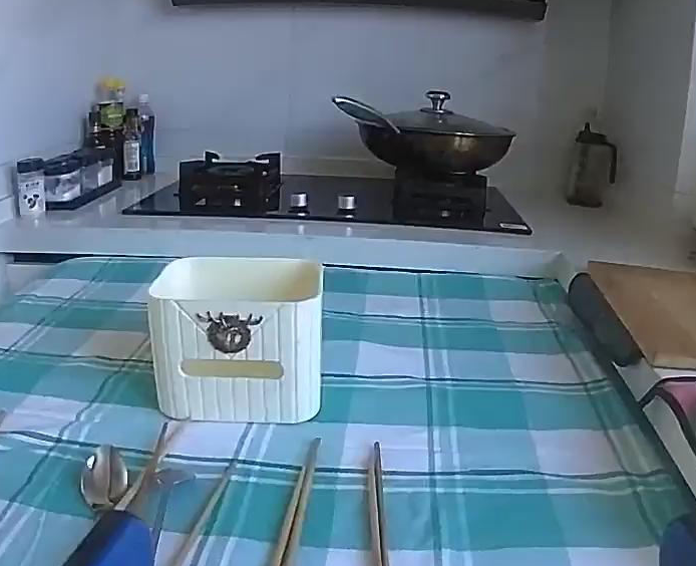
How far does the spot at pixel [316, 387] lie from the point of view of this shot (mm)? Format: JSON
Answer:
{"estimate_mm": 577}
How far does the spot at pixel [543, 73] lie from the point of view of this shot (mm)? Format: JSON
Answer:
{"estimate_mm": 1403}
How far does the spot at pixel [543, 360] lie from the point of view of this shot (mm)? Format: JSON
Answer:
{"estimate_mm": 708}
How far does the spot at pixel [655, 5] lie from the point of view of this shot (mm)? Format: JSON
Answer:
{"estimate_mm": 1055}
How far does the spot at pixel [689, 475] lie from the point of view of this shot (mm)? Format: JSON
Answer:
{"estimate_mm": 444}
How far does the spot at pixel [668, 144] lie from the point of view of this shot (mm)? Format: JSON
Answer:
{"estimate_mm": 1020}
